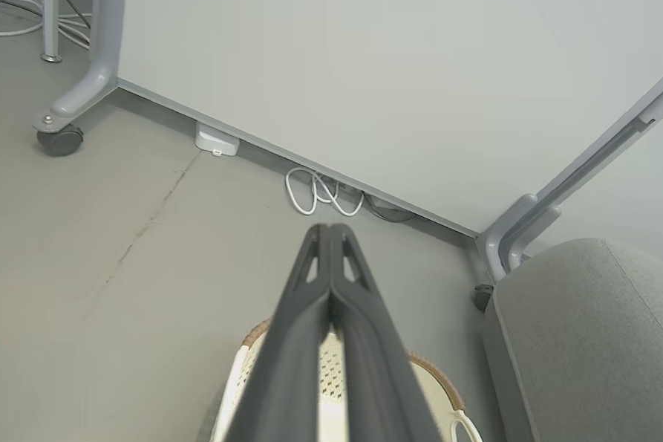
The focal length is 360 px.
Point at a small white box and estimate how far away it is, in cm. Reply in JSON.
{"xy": [213, 140], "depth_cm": 79.9}
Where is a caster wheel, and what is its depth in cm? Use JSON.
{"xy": [61, 143], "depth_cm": 60.5}
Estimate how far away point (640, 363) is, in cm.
44.0
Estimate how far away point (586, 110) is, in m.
0.715
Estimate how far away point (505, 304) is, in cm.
67.4
